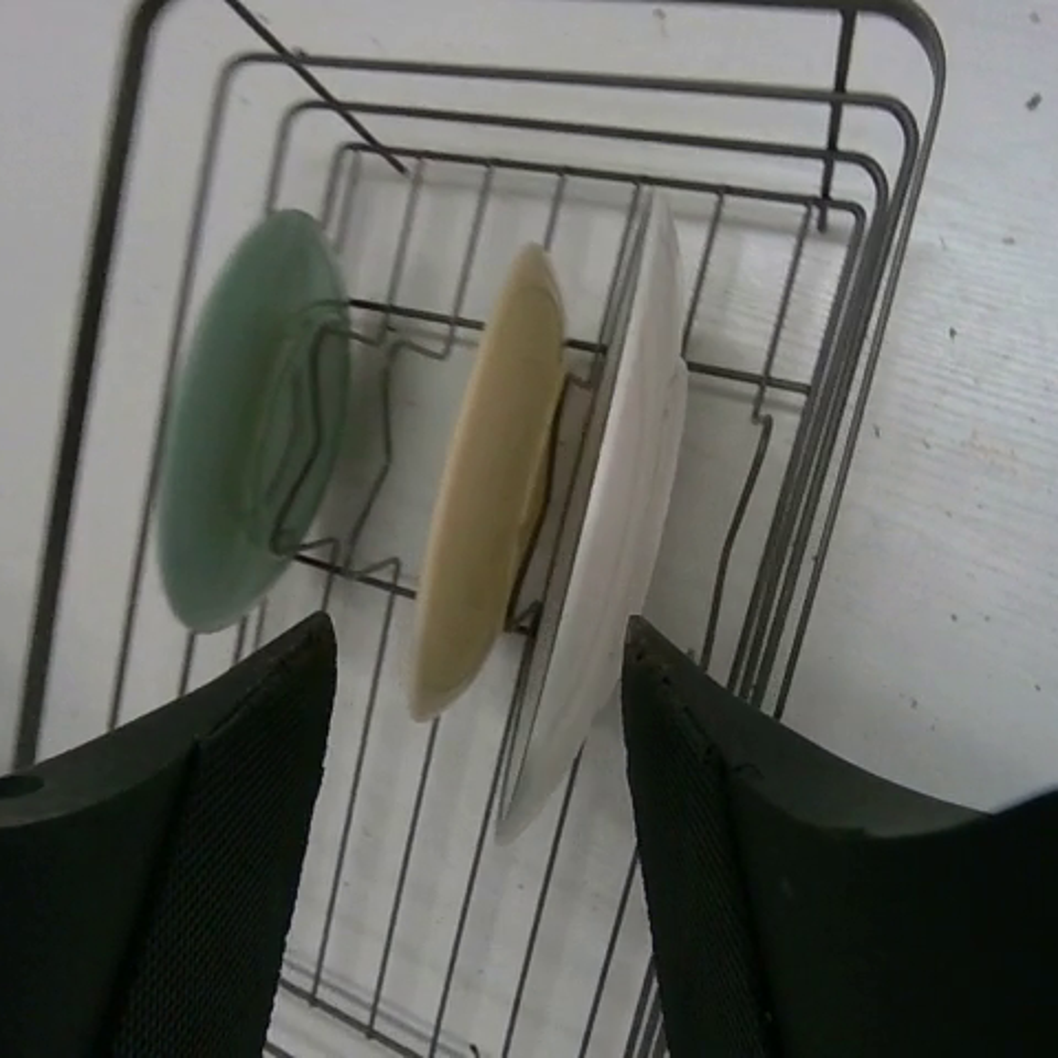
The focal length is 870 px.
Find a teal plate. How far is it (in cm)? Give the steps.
Pixel: (263, 386)
Edge pixels: (205, 631), (309, 216)
Size in pixels = √((309 − 205)² + (631 − 216)²) = 428 px
Actual size ≈ 14.4 cm
Distance = focal length × actual size / size in pixels = 870 × 14.4 / 428 = 29.3 cm
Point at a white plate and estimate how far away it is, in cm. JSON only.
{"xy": [616, 549], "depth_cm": 18.0}
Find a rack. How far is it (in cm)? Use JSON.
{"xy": [419, 164], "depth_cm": 36.0}
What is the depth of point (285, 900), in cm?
11.7
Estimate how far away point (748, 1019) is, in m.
0.073
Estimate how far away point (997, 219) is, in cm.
28.0
